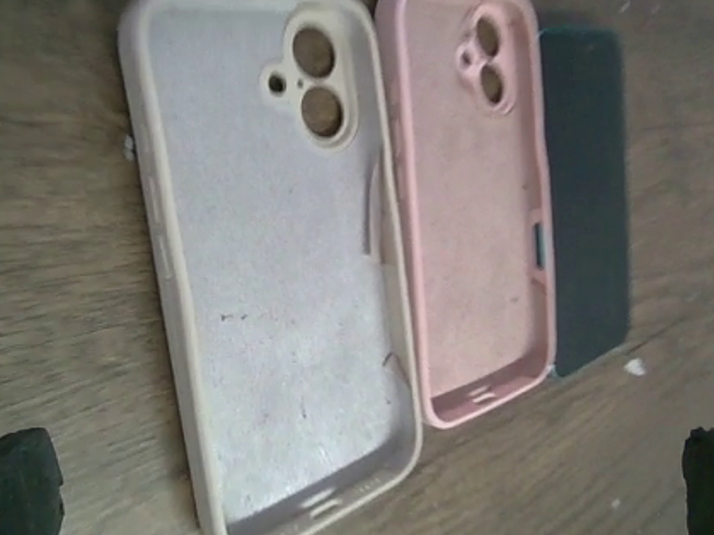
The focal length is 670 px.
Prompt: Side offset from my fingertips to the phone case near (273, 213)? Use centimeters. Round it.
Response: 3 cm to the left.

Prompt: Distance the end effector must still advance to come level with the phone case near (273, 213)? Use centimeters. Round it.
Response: Around 10 cm.

